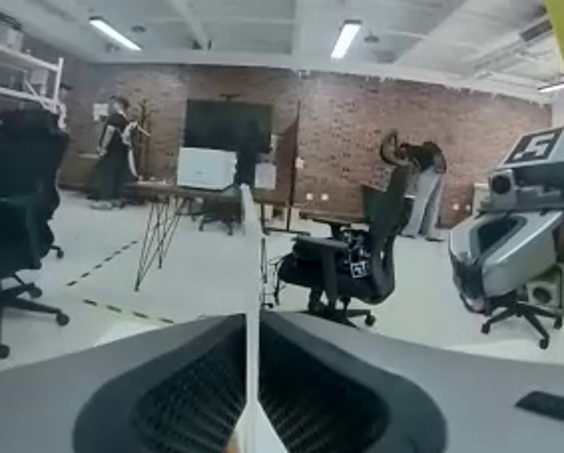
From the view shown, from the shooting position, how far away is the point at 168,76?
4378 mm

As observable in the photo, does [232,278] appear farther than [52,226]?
No

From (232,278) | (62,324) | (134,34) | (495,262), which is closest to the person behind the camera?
(495,262)

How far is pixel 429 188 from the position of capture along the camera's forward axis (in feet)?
13.555

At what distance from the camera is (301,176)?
4804 millimetres

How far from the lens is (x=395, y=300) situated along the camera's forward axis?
2350 mm

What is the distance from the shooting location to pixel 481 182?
4875mm

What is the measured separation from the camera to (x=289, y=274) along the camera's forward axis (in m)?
1.530

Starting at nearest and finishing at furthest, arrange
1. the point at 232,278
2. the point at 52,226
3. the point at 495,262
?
the point at 495,262 → the point at 232,278 → the point at 52,226

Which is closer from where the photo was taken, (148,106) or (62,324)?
(62,324)

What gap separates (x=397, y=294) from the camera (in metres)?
2.447

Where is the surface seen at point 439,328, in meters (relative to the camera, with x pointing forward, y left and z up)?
(1.947, -1.045, -0.706)

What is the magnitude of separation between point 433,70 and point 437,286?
3847mm

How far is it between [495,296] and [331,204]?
4.786 metres

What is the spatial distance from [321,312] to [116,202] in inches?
140.83

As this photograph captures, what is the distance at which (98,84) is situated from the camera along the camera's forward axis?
4.342 meters

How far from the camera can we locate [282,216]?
14.887ft

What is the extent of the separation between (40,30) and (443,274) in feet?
18.770

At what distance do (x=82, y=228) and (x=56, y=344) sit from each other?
210.4 cm

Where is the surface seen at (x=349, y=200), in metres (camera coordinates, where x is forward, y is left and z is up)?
(4.902, -1.108, 0.404)

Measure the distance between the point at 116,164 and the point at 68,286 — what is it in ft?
8.543

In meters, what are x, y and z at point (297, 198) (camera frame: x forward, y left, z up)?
(4.872, -0.260, 0.444)

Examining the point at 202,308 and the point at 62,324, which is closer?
the point at 62,324
